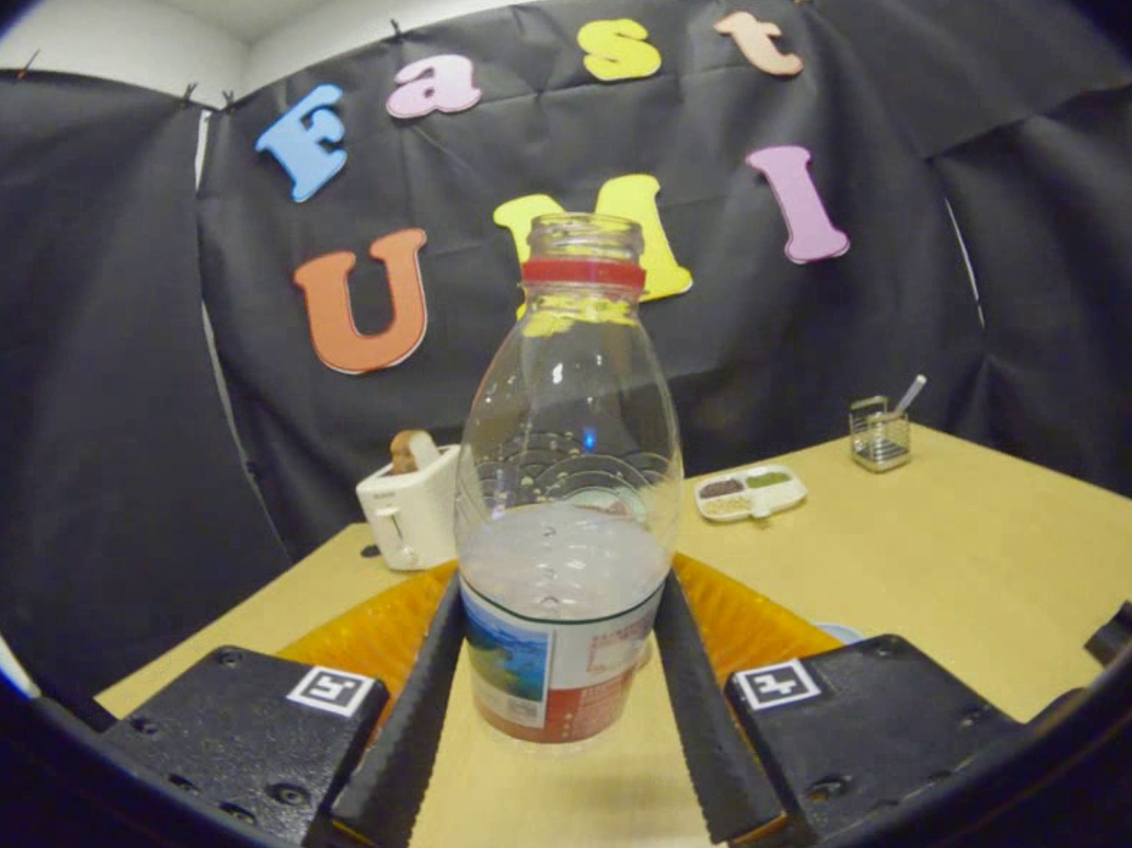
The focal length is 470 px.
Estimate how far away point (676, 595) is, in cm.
11.2
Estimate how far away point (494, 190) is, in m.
0.924
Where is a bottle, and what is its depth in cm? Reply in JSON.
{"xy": [569, 457], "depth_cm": 10.0}
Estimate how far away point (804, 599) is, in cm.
35.7
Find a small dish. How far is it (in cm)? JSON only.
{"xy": [748, 493], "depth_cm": 62.2}
